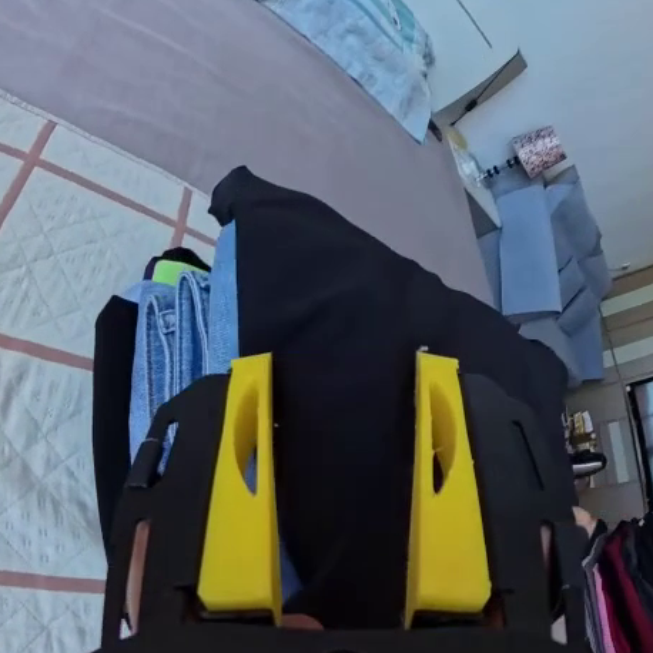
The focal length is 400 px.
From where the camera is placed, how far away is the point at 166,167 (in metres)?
0.501

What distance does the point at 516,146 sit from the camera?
2463mm

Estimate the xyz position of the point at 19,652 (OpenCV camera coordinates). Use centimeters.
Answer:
(-24.9, 25.4, 19.1)

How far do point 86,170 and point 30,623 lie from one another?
18.31 inches

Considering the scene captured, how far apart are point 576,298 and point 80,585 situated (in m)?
4.259

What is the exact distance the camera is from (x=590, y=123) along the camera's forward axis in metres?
2.289

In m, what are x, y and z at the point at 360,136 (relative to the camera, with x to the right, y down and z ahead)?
(0.100, -0.569, 1.126)

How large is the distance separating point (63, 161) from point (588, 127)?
10.397 feet

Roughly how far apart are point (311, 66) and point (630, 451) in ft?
15.165

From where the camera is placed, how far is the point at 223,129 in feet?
2.128

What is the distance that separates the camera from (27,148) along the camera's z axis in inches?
13.76

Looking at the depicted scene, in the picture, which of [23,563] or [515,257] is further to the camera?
[515,257]

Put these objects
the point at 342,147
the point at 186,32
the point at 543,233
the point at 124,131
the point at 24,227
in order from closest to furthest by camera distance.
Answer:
the point at 24,227
the point at 124,131
the point at 186,32
the point at 342,147
the point at 543,233

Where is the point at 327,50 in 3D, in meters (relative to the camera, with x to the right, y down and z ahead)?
(0.004, -0.940, 1.188)

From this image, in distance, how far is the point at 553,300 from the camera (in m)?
2.337

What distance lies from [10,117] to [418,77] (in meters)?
1.593

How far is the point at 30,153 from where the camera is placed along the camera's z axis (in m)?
0.352

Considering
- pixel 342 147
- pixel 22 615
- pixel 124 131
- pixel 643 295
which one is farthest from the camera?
pixel 643 295

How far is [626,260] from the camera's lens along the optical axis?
366.3cm

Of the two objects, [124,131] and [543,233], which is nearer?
[124,131]

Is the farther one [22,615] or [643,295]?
[643,295]

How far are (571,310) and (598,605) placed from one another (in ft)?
10.686

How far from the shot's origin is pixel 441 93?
215.0cm
